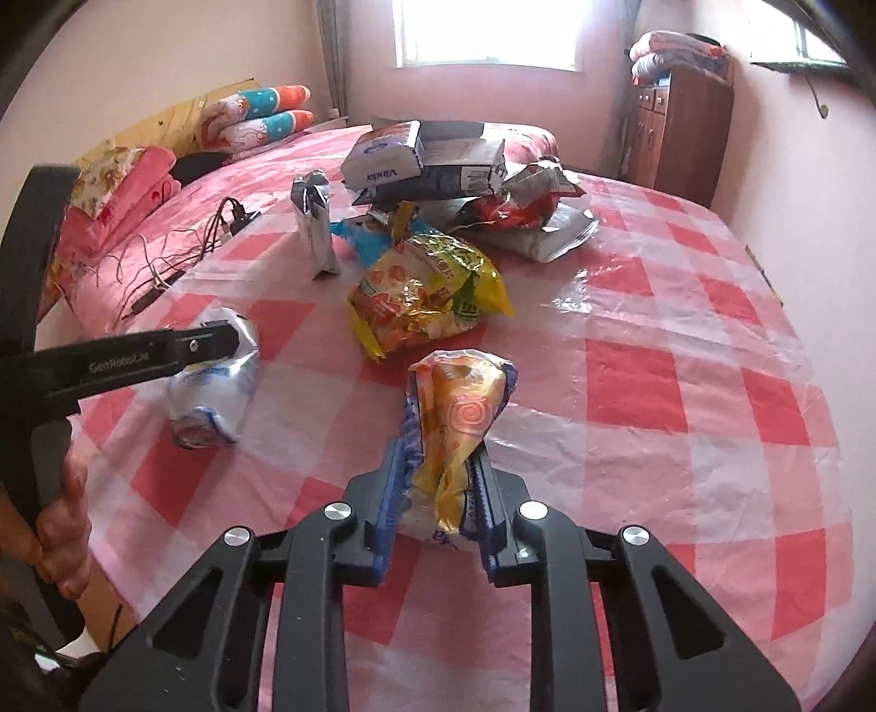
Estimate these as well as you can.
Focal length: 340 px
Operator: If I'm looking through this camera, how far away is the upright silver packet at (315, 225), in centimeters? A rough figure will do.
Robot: Its depth is about 21cm.
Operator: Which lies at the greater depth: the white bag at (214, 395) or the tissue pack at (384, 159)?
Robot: The tissue pack sits farther back.
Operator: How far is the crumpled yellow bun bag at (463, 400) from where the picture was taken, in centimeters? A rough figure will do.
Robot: I'd estimate 11cm.
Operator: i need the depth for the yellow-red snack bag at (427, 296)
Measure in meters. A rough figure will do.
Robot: The yellow-red snack bag at (427, 296) sits about 0.17m away.
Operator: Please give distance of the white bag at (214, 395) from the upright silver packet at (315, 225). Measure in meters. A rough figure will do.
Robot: I get 0.13m.
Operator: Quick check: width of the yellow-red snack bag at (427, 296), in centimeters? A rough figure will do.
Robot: Around 8cm, I'd say.
